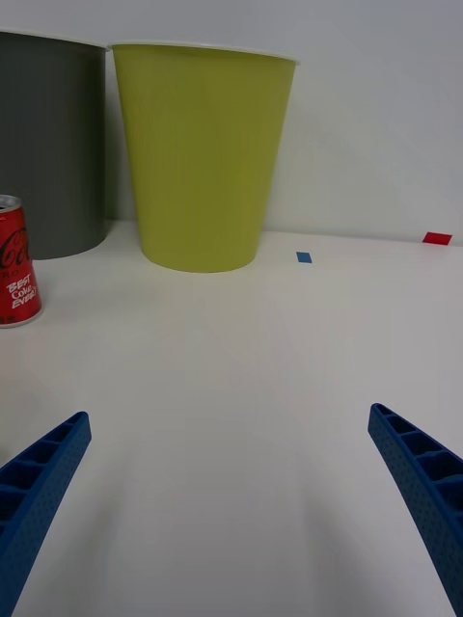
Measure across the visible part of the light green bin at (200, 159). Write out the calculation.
Physical size: about 22.5 cm
Edge pixels: (185, 271), (204, 48)
Size in the image = sqrt((204 - 185)^2 + (271 - 48)^2) = 224 px
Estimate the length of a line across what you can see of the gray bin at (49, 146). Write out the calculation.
Physical size: about 22.4 cm
Edge pixels: (51, 39), (54, 258)
Size in the image = sqrt((54 - 51)^2 + (258 - 39)^2) = 219 px
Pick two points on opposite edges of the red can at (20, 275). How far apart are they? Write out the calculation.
Physical size: about 10.2 cm
Edge pixels: (20, 203), (20, 322)
Size in the image = 322 - 203 = 119 px
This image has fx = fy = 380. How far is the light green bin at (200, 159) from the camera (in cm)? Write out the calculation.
Depth = focal length * physical size / size in the image = 380 * 22.5 / 224 = 38.2 cm
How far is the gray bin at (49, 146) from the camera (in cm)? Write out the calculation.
Depth = focal length * physical size / size in the image = 380 * 22.4 / 219 = 38.9 cm
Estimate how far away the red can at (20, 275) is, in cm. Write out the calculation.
Depth = focal length * physical size / size in the image = 380 * 10.2 / 119 = 32.6 cm
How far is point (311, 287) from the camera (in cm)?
44.9
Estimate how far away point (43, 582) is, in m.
0.169
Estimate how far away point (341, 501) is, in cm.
21.5
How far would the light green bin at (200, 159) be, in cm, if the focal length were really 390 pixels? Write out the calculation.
Depth = focal length * physical size / size in the image = 390 * 22.5 / 224 = 39.2 cm
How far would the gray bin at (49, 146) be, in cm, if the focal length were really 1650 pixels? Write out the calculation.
Depth = focal length * physical size / size in the image = 1650 * 22.4 / 219 = 168.8 cm
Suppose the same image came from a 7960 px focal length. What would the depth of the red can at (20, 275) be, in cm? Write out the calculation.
Depth = focal length * physical size / size in the image = 7960 * 10.2 / 119 = 682.3 cm
